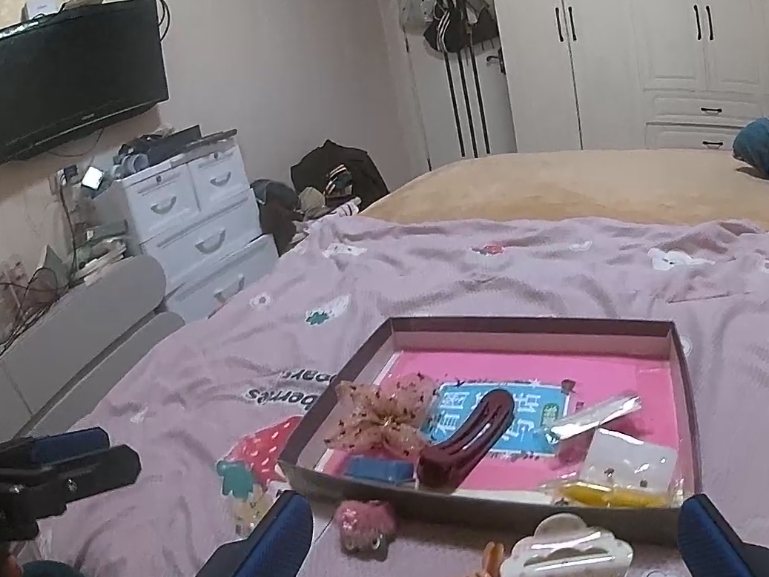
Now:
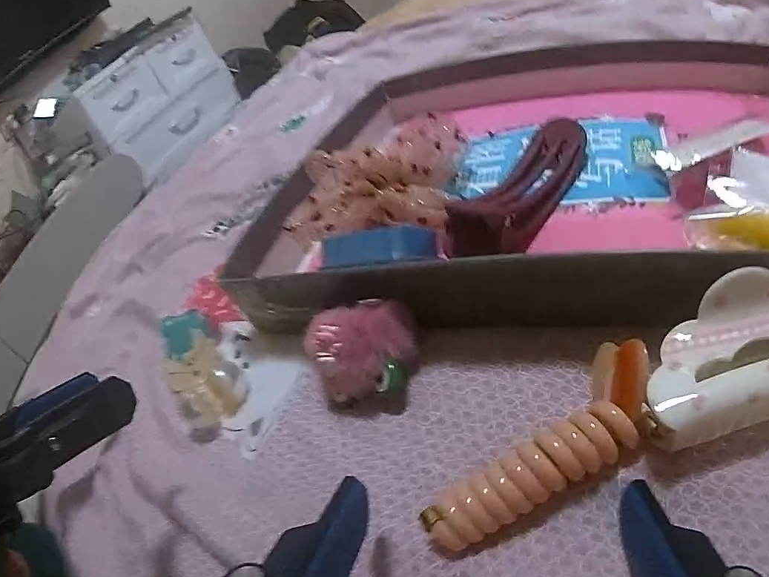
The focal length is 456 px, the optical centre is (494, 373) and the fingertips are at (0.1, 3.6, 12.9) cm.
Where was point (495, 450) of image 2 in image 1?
out of view
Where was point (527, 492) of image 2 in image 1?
out of view
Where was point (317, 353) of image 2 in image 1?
[342, 522]
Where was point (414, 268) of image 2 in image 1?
[399, 490]
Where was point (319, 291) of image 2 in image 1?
[342, 485]
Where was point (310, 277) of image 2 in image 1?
[340, 479]
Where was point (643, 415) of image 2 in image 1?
out of view
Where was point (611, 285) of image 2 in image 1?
[496, 514]
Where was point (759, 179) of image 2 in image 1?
[607, 450]
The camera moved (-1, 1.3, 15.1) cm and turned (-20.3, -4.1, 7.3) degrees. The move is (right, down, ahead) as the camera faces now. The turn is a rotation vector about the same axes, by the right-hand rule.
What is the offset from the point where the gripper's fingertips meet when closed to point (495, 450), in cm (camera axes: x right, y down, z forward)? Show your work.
Same point in image 1: out of view, so can't triangulate
Depth by eye ~ 14.0 cm
Right of the camera = (x - centre x) * depth / focal length = (495 - 494) * 14.0 / 456 = 0.0 cm
Down from the camera = (y - centre y) * depth / focal length = (450 - 373) * 14.0 / 456 = 2.4 cm
Offset = (right, down, depth) - fingertips = (0.0, 2.4, 14.0) - (0.1, 3.6, 12.9) = (-0.1, -1.2, 1.1) cm
Would the fingertips close on that exact spot? maybe
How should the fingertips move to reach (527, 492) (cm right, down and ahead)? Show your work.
Same point in image 1: out of view, so can't triangulate
Depth by eye ~ 12.2 cm
Right of the camera = (x - centre x) * depth / focal length = (527 - 494) * 12.2 / 456 = 0.9 cm
Down from the camera = (y - centre y) * depth / focal length = (492 - 373) * 12.2 / 456 = 3.2 cm
Offset = (right, down, depth) - fingertips = (0.9, 3.2, 12.2) - (0.1, 3.6, 12.9) = (0.8, -0.4, -0.7) cm
Would the fingertips close on that exact spot? yes
